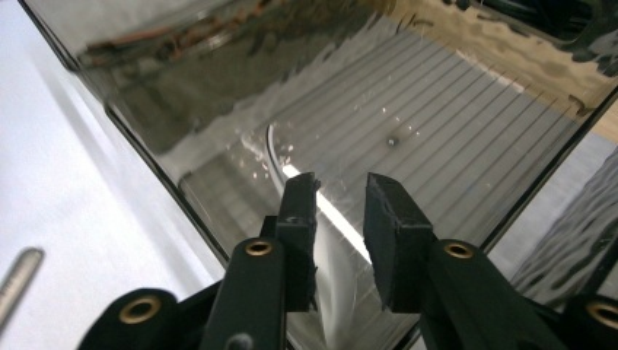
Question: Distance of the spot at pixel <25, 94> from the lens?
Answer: 25.7 cm.

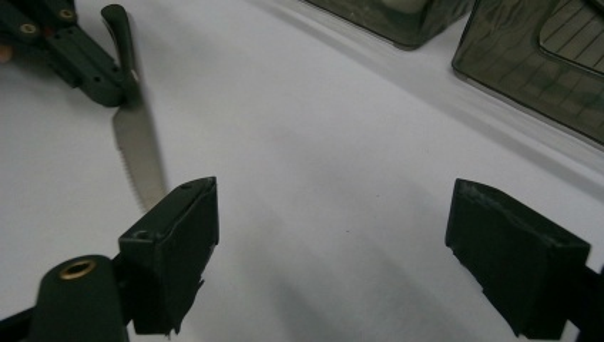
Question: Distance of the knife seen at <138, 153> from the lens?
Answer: 16.3 cm.

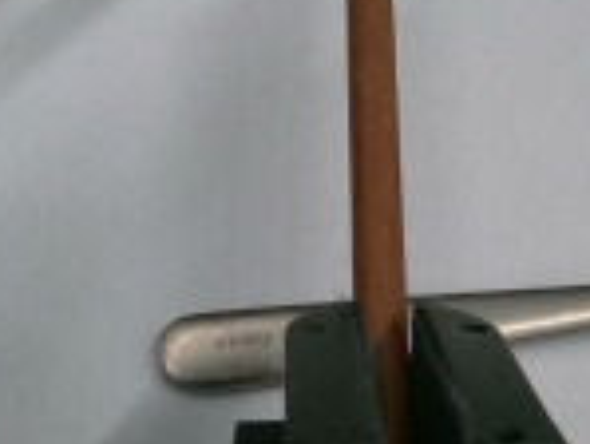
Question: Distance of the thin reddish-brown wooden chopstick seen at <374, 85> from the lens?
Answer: 11.5 cm.

